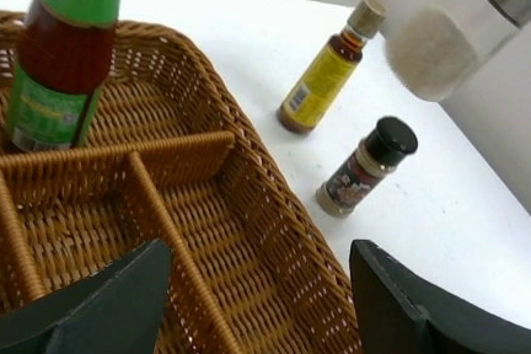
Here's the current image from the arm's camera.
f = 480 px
the small dark-capped bottle at [332, 68] span across (centimeters) ... 3.7
physical length of the small dark-capped bottle at [332, 68] (centimeters) ... 15.3
the small dark-capped bottle at [332, 68]-the red sauce bottle at [64, 49] closer to camera ... red sauce bottle
